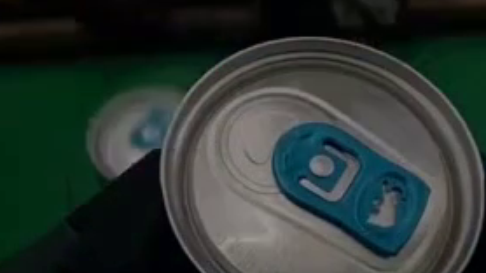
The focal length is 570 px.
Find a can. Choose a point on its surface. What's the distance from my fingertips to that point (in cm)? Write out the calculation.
Where the fingertips would meet: pixel (301, 171), depth ≈ 10.9 cm
Can: pixel (128, 126), depth ≈ 25.6 cm
Ahead = object depth - fingertip depth = 25.6 - 10.9 = 14.7 cm
Right of the fingertips ≈ -6.4 cm
Down from the fingertips ≈ 0.5 cm
Distance = sqrt(ahead^2 + right^2 + down^2) = sqrt(14.7^2 + (-6.4)^2 + 0.5^2) = 16.0 cm
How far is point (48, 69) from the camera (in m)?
0.485
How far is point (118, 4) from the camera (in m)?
0.519
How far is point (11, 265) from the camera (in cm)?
6.3
